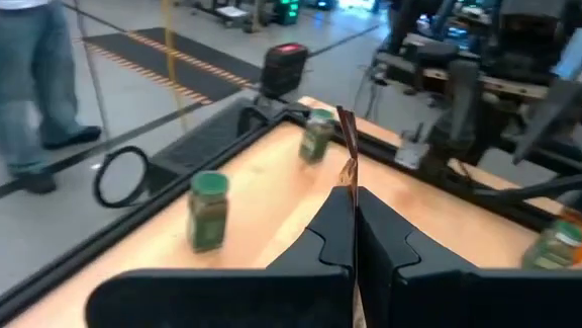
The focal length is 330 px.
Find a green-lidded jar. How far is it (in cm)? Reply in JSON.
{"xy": [209, 182], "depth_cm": 40.1}
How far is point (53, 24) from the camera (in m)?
1.372
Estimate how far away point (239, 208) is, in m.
0.524
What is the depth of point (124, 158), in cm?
161.9
